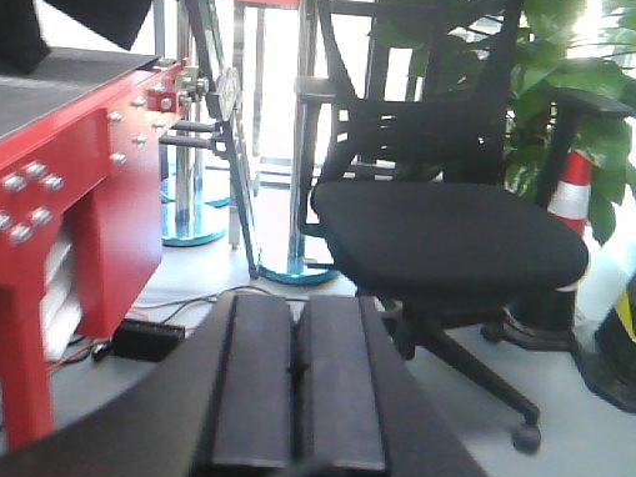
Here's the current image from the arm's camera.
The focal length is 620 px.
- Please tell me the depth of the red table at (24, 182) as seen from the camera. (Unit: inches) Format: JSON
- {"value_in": 22.2}
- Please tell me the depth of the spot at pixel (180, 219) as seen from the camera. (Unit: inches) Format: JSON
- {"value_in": 83.4}
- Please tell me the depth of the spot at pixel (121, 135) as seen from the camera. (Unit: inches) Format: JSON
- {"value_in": 31.7}
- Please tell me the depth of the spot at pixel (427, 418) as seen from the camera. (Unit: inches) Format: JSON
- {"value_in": 3.3}
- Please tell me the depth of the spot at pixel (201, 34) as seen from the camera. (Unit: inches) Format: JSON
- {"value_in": 39.7}
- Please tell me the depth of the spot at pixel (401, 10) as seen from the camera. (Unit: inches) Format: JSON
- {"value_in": 57.2}
